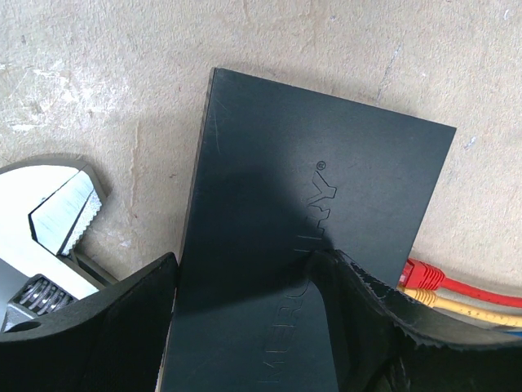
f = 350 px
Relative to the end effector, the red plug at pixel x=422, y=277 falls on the right.
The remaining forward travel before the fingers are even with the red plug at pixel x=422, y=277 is 0.007 m.
